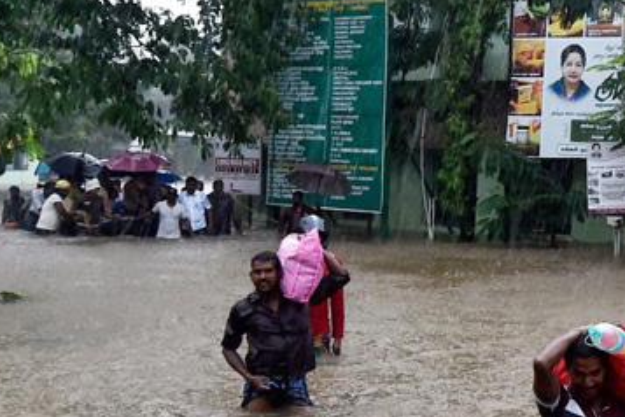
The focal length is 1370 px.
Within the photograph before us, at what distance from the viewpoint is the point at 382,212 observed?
83.1ft

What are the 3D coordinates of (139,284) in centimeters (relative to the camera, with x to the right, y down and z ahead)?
(-219, 96, 1736)

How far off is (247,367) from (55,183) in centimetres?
1955

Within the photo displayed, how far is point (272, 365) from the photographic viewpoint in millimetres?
8692

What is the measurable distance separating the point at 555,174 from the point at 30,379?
51.5 feet

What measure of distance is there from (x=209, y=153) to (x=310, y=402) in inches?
660

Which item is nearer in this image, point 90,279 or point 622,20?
point 90,279

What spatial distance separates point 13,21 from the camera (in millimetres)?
13849

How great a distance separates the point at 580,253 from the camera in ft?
73.9

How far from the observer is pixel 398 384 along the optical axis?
10.1 m

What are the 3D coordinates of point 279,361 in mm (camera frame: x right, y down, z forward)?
(-211, 972, 8676)

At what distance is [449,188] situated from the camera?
24.6 metres

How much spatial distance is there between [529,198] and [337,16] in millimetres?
5005

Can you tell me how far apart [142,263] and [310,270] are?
1205 cm

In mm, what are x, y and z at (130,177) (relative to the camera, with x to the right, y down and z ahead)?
(-3911, -654, 29661)

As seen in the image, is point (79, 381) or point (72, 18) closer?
point (79, 381)

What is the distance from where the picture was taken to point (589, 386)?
537 centimetres

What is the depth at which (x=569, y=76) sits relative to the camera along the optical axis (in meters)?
23.1

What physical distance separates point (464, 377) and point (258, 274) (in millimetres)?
2592

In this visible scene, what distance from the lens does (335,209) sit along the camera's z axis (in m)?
25.9

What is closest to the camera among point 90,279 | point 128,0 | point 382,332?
point 382,332

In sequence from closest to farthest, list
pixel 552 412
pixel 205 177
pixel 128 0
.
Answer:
pixel 552 412 → pixel 128 0 → pixel 205 177

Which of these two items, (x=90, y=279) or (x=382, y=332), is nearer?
(x=382, y=332)
